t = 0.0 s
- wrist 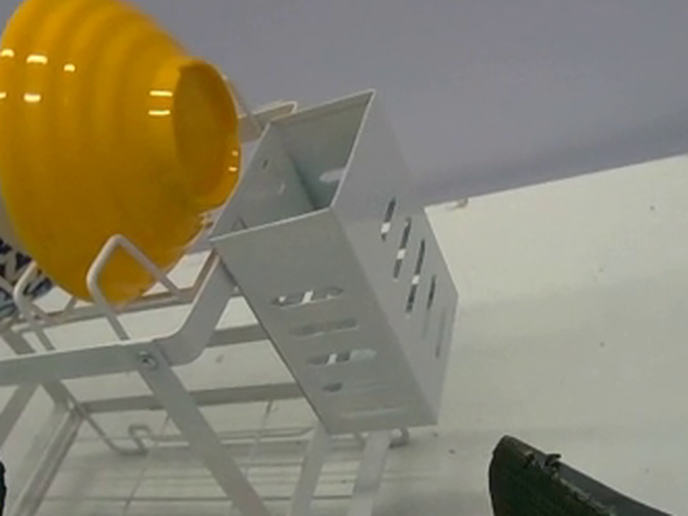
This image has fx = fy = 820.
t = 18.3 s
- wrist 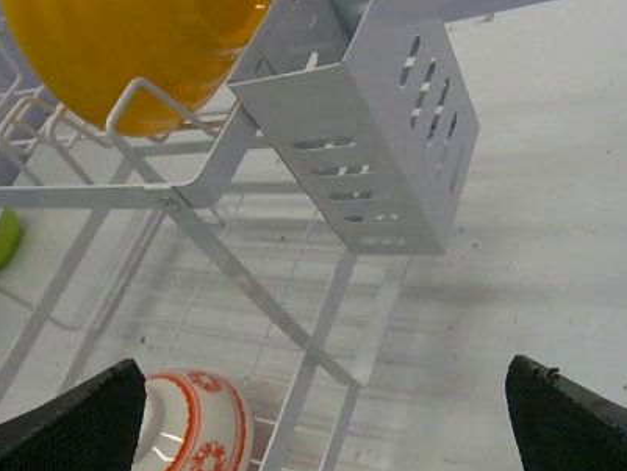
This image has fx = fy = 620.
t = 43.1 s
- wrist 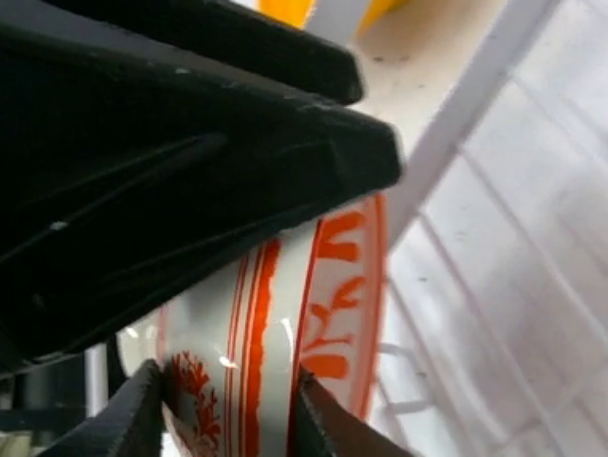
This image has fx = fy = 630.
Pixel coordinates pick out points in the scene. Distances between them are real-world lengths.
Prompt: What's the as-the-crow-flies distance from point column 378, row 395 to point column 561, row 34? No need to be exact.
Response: around 162 mm

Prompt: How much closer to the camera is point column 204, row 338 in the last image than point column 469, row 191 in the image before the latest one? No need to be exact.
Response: 356 mm

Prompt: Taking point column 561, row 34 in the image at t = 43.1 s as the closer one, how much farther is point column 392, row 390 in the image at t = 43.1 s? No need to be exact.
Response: around 48 mm

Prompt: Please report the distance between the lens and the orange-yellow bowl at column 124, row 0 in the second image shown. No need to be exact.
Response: around 209 mm

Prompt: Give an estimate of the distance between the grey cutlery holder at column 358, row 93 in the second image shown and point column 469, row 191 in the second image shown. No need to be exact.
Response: around 291 mm

